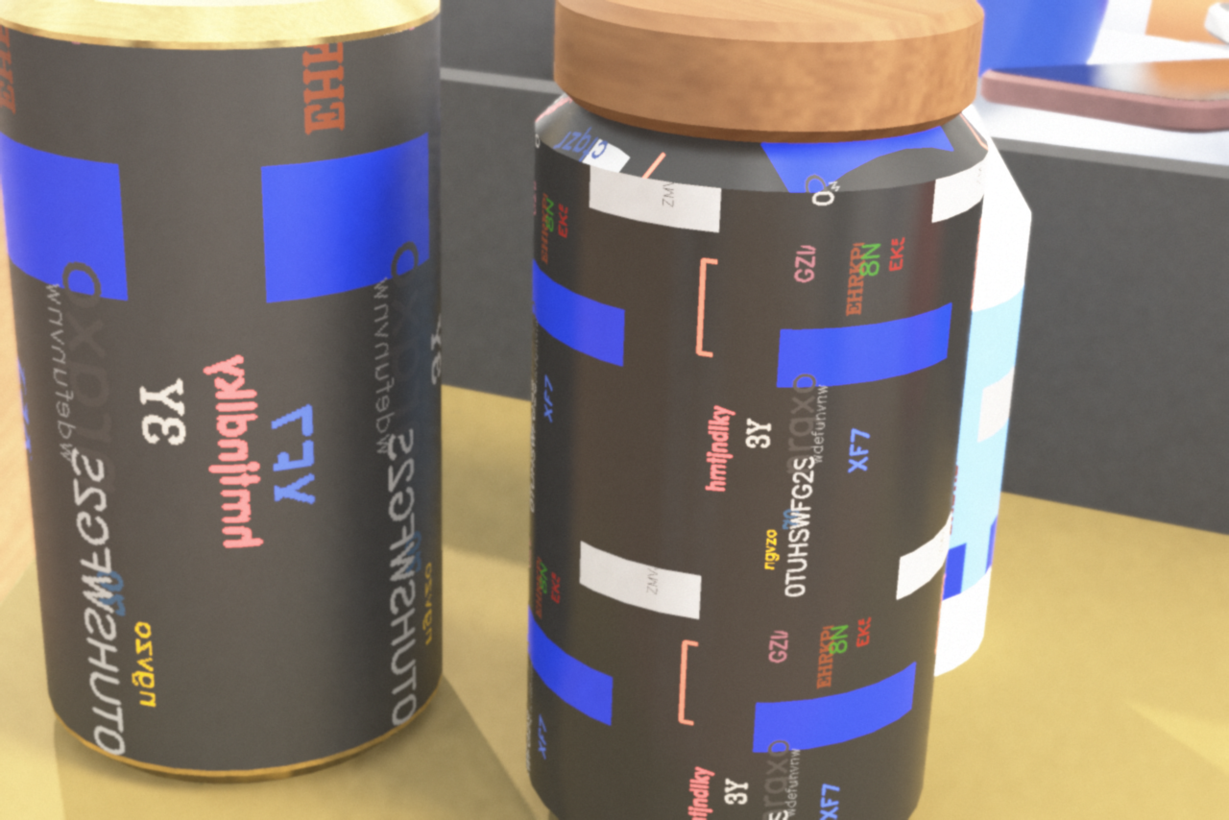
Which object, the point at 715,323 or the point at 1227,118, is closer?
the point at 715,323

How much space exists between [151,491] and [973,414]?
0.136 meters

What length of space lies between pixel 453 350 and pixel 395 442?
0.171 metres

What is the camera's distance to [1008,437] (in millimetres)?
412

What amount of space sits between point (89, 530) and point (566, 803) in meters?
0.082

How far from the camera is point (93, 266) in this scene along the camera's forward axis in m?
0.270

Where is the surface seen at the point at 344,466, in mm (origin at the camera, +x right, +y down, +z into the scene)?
(-40, 8, 286)

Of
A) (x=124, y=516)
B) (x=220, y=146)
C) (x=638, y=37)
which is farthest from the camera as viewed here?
(x=124, y=516)

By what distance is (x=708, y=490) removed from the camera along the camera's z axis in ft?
0.827

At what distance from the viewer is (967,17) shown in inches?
9.70

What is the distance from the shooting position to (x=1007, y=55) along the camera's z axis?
0.632m

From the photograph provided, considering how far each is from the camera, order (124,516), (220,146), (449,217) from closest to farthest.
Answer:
(220,146) → (124,516) → (449,217)

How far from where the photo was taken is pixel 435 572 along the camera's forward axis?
0.314m

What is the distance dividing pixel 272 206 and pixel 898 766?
120 mm

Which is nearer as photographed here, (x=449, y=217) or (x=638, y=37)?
(x=638, y=37)

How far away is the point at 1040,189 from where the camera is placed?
0.392m

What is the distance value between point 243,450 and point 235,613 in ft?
0.087

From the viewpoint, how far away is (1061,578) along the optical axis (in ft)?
1.243

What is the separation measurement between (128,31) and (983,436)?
15.7 cm

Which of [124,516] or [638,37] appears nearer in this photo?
[638,37]

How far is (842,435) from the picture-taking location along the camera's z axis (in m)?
0.251

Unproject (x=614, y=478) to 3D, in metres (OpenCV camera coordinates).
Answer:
(0.000, 0.009, 0.258)

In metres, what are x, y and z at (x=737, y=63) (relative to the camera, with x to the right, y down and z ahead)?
(0.015, -0.042, 0.234)
